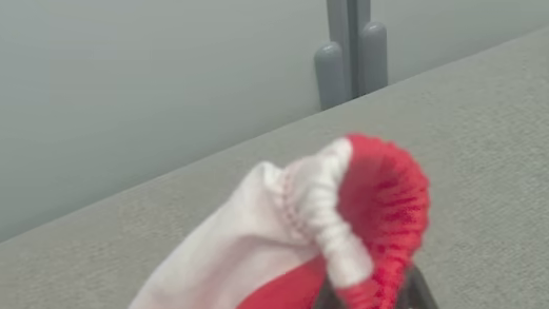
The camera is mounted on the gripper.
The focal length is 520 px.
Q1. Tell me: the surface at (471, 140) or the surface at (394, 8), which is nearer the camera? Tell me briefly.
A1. The surface at (471, 140), by the look of it.

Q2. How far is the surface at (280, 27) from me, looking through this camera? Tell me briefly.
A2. 0.642 meters.

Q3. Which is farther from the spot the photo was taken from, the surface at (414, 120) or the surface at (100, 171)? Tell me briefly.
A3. Probably the surface at (100, 171).

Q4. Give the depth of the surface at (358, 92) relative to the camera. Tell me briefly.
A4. Roughly 0.753 meters.

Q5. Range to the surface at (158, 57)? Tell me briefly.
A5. It's about 0.608 meters away.

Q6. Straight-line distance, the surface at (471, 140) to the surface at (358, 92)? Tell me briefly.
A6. approx 0.409 meters

